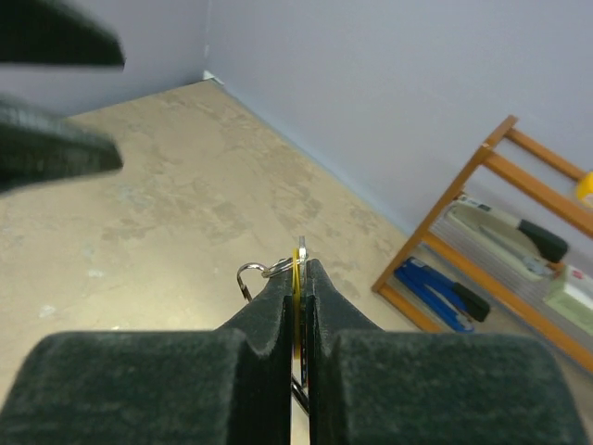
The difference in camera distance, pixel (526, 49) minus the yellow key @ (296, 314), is 380 mm.
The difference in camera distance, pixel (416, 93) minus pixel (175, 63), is -221 mm.
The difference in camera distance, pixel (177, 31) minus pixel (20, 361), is 369 mm.
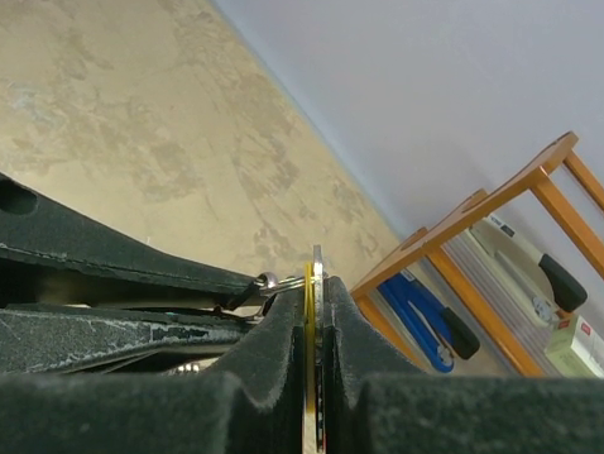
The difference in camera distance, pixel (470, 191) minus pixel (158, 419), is 645 mm.
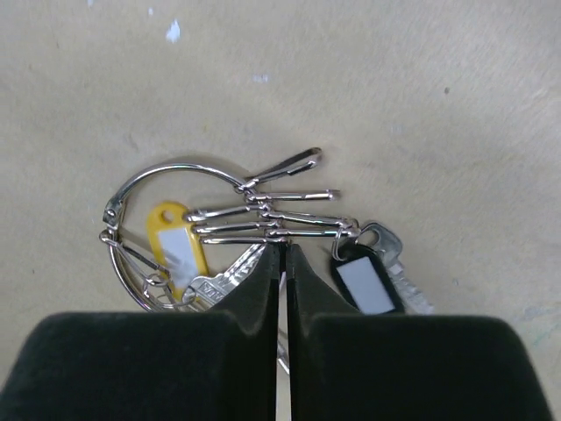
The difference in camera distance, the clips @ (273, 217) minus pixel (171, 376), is 114 mm.
